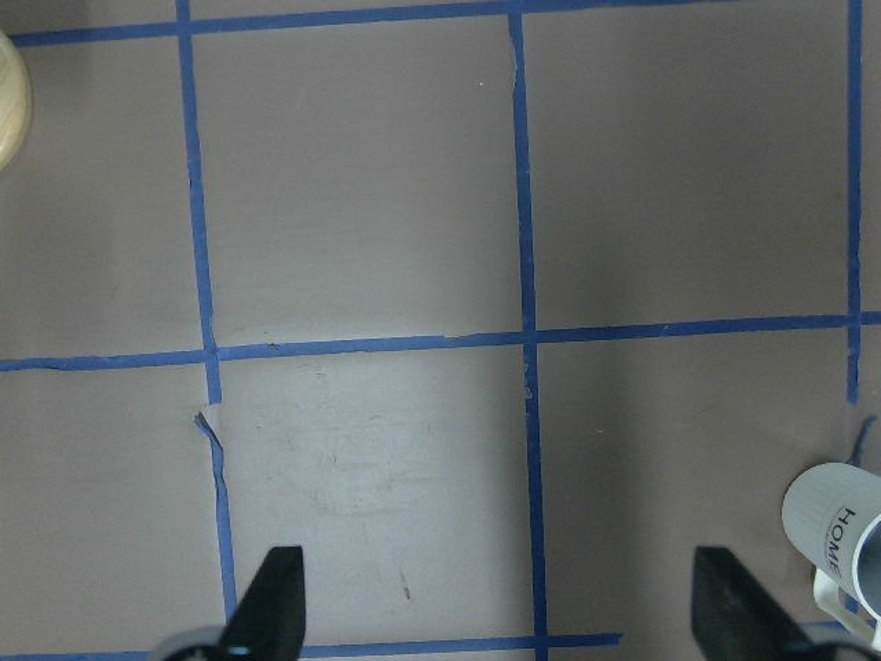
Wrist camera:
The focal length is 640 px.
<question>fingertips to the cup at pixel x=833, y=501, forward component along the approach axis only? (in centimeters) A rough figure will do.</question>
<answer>~27 cm</answer>
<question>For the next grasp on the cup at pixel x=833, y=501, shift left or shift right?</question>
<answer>Right</answer>
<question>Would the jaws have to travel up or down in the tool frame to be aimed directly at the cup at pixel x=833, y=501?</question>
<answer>Down</answer>
